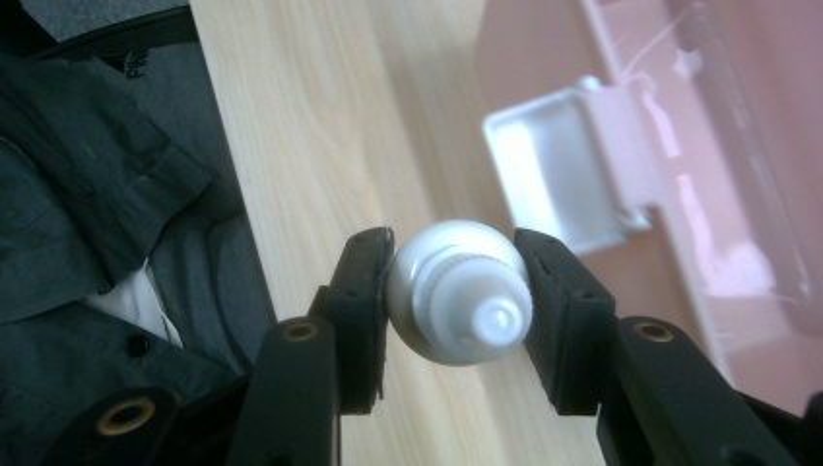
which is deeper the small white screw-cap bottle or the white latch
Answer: white latch
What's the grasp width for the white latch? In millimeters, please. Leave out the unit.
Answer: 27
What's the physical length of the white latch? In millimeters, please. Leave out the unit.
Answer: 46
